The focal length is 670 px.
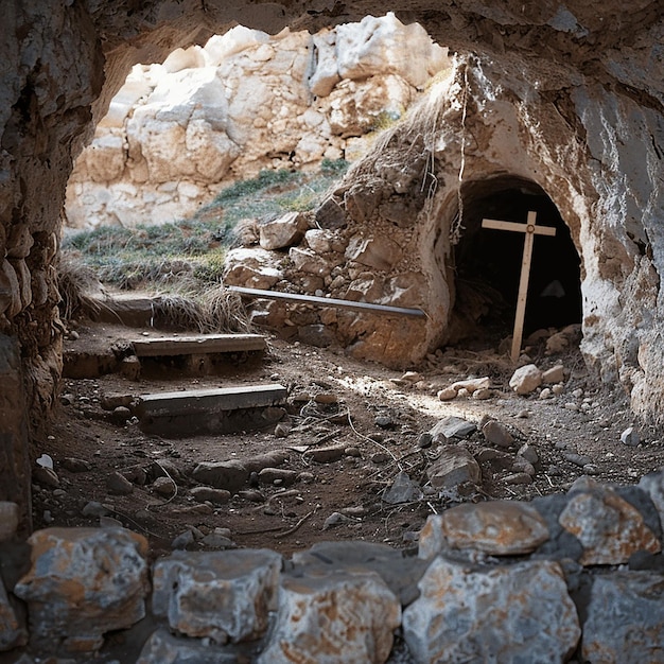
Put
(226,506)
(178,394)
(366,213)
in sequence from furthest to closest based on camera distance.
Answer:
(366,213)
(178,394)
(226,506)

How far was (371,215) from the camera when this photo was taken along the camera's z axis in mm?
6652

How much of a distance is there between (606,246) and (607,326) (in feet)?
1.95

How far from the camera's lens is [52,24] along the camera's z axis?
2.42m

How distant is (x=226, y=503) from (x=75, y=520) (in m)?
0.93

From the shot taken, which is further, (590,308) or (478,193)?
(478,193)

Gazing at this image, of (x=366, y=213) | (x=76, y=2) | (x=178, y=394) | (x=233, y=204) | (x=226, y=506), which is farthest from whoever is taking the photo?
(x=233, y=204)

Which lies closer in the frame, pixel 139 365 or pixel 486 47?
pixel 486 47

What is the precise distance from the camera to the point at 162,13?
110 inches

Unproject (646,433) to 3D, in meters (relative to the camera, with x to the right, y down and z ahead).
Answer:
(1.87, 0.60, 3.98)

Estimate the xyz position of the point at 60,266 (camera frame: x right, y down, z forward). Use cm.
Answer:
(-230, -55, 566)

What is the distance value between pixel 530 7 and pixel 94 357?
11.7ft

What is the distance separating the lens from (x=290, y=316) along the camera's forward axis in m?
6.51

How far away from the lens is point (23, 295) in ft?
9.62

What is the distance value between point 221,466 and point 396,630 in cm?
198

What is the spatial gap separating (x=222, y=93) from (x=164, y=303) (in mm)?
6777

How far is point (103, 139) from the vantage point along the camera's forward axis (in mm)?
11336

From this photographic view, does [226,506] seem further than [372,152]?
No

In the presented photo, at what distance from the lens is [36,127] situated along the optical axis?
2.60m

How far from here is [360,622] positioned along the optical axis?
1.62 m

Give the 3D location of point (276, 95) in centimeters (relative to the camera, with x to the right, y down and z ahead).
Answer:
(-95, -402, 1139)

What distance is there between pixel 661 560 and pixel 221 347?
4.15 meters

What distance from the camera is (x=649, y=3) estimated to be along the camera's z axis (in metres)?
2.72
